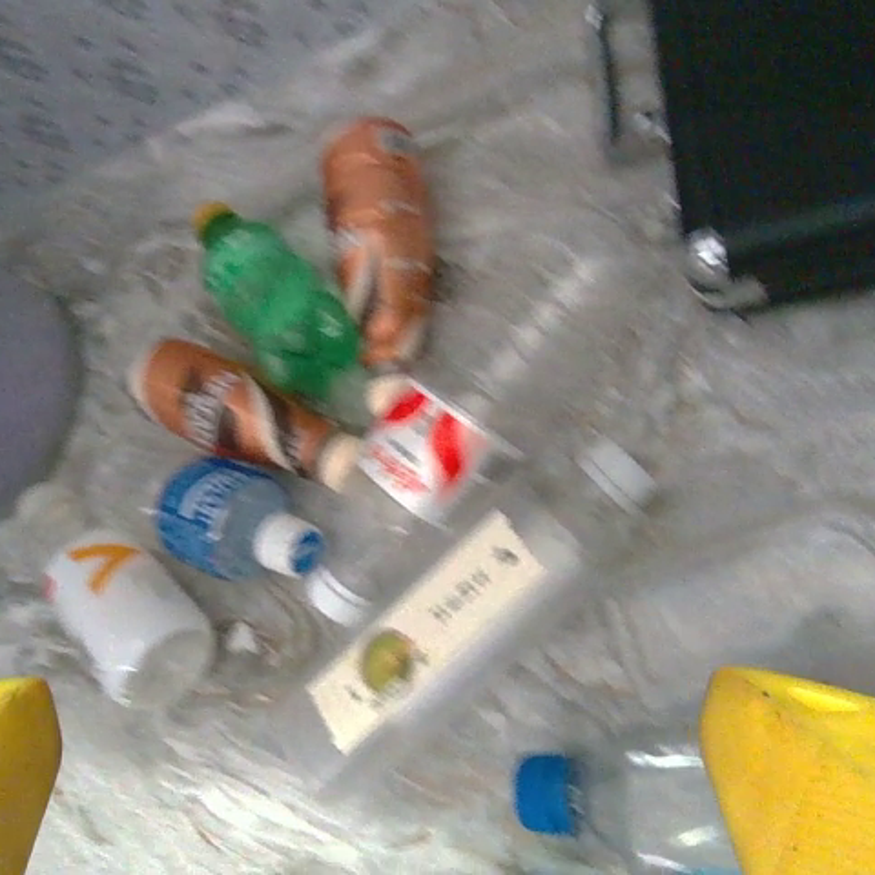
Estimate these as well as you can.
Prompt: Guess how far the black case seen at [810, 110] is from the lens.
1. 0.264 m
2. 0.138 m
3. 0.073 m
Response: 1

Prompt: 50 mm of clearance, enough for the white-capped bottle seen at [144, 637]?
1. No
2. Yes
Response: 1

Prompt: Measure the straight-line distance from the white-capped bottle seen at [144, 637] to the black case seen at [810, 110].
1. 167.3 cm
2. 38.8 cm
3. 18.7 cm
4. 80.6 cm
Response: 2

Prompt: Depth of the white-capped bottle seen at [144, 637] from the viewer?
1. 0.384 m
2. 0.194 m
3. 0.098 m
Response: 1

